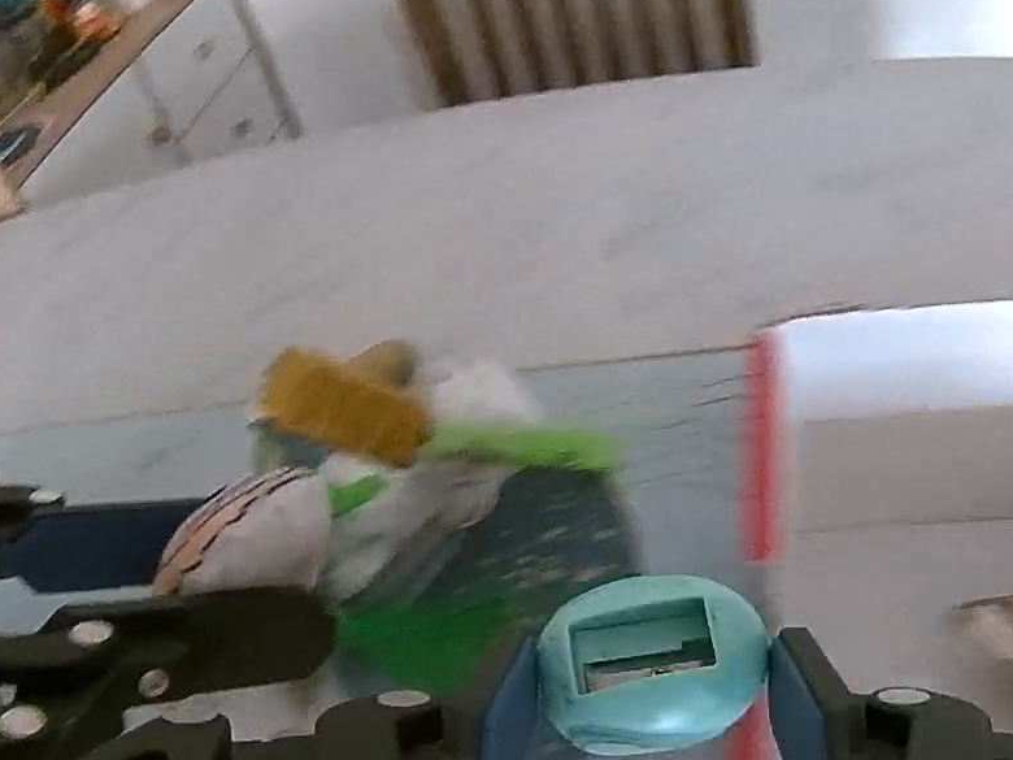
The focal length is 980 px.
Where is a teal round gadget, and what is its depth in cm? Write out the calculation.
Pixel: (650, 660)
Edges: (653, 577), (653, 751)
Size in the image = 751 - 577 = 174 px
Physical size ≈ 2.6 cm
Distance from the camera = focal length · physical size / size in the image = 980 · 2.6 / 174 = 14.6 cm
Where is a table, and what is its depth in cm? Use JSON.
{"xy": [533, 179], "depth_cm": 61.6}
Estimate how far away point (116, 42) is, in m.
1.074
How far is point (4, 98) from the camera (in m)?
1.020
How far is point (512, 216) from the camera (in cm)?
59.3
